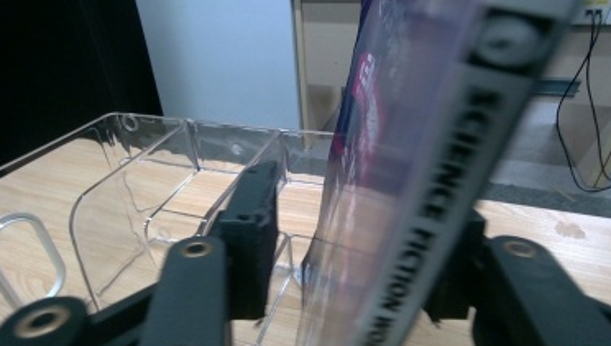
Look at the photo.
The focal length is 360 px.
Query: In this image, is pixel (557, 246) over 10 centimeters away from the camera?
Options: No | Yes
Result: Yes
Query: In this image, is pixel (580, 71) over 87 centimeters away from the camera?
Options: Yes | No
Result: Yes
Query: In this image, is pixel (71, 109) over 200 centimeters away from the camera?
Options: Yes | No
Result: No
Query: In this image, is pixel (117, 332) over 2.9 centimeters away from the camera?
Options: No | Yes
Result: Yes
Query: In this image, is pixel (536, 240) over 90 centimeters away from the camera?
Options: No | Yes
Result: No
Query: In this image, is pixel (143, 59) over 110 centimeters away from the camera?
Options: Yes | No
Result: Yes
